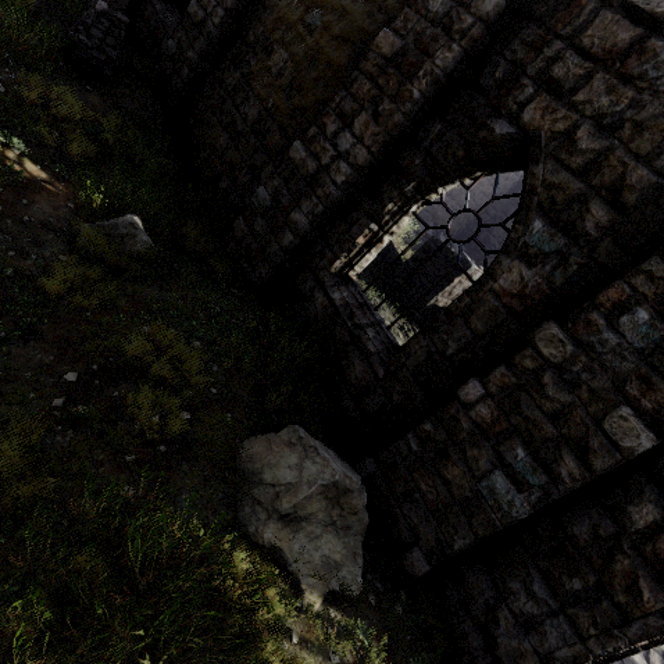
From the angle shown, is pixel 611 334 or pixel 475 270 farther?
pixel 475 270

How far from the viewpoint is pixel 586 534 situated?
4424 millimetres

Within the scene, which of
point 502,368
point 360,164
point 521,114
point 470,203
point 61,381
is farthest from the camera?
point 470,203

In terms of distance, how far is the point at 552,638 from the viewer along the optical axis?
454cm

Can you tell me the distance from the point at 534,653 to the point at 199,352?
4.66m

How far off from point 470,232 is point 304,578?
18443 mm

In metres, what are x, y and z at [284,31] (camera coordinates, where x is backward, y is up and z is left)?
(-7.93, 5.55, 0.89)

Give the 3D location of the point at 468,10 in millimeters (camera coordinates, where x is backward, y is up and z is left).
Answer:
(-5329, 3978, -1686)

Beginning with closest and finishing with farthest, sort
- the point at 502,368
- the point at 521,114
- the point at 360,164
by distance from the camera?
the point at 502,368 < the point at 521,114 < the point at 360,164

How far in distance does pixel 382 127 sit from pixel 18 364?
514cm

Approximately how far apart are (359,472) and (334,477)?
3.53 feet

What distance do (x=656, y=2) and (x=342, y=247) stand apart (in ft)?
14.4

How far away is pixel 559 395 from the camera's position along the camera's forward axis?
437 centimetres

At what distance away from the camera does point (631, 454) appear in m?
3.95

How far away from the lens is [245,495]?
4504 millimetres

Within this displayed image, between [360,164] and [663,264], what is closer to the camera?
[663,264]

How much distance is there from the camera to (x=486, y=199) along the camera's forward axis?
19059mm

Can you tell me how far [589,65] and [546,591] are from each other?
553cm

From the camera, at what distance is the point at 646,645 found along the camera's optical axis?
4.28 metres

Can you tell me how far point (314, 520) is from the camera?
4.57 m

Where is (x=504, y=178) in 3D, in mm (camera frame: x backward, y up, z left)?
(-18237, 6401, -7159)

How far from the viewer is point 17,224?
556 centimetres
